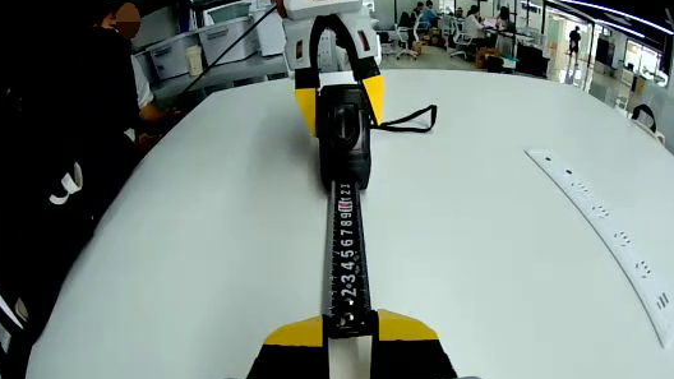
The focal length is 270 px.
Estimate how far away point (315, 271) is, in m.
0.178
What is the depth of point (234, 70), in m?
1.055
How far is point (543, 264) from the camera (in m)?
0.163
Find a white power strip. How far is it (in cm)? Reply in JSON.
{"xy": [568, 178], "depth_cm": 24.6}
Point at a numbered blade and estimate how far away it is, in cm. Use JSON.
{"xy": [350, 305], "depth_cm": 12.6}
